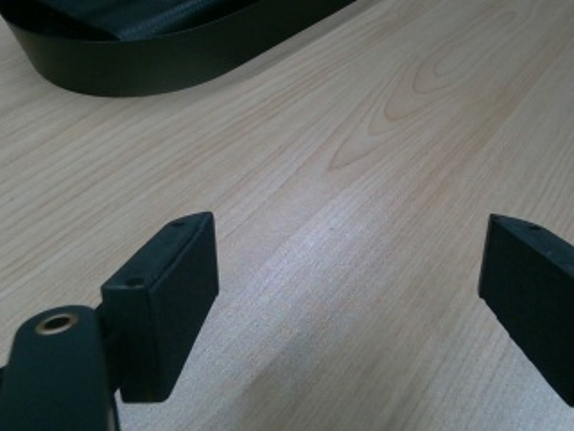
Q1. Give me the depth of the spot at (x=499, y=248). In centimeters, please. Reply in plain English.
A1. The spot at (x=499, y=248) has a depth from the camera of 8.7 centimetres.

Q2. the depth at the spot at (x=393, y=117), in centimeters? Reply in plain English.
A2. The photo places the spot at (x=393, y=117) at a depth of 19.6 centimetres.

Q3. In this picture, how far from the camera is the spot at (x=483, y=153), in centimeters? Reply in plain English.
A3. Seen from the camera, the spot at (x=483, y=153) lies at a depth of 17.6 centimetres.

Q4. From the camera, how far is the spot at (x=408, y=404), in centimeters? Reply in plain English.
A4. Along the camera's viewing axis, the spot at (x=408, y=404) is 11.3 centimetres out.

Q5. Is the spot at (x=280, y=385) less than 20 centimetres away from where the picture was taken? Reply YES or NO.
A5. YES

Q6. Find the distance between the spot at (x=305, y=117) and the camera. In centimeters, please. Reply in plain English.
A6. In this image, the depth of the spot at (x=305, y=117) is roughly 19.8 centimetres.

